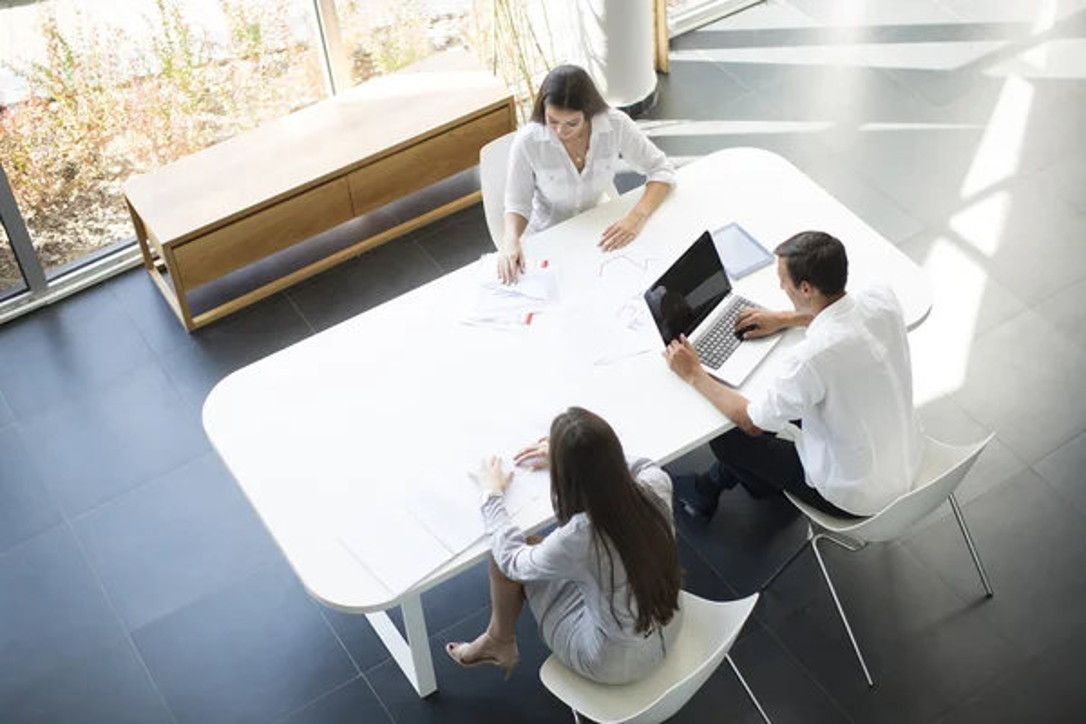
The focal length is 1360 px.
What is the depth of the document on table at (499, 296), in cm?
414.5
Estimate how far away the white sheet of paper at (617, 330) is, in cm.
402.0
